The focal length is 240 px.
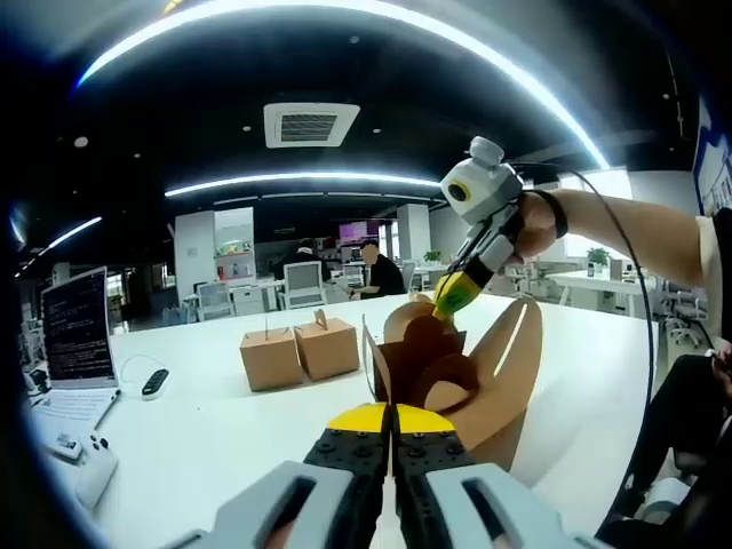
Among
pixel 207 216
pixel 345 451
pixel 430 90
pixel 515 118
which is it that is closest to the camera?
pixel 345 451

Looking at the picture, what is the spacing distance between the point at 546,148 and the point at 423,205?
3.708 m

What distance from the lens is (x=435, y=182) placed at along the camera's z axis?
4.487 meters

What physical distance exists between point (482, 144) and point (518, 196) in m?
0.066

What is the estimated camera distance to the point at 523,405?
24.3 cm

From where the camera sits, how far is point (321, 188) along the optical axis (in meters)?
4.539

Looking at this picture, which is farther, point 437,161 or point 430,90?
point 437,161

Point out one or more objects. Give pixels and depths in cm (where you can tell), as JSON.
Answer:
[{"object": "white table", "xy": [217, 423], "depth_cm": 24.8}, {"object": "brown paper box", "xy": [515, 366]}]

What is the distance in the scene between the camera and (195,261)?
388.5 cm

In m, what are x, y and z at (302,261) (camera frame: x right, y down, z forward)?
(-0.963, -0.402, 2.732)

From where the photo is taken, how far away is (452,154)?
10.550ft

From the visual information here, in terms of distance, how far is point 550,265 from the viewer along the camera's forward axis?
387.9 centimetres

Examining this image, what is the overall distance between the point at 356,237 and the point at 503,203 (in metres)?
3.244

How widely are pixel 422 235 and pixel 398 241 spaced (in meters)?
0.648

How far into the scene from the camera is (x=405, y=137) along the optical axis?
2661 millimetres

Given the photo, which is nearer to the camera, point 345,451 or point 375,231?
point 345,451

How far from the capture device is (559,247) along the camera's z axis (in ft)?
12.248

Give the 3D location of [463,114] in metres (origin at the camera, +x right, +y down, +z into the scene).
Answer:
(0.905, -2.050, 2.075)
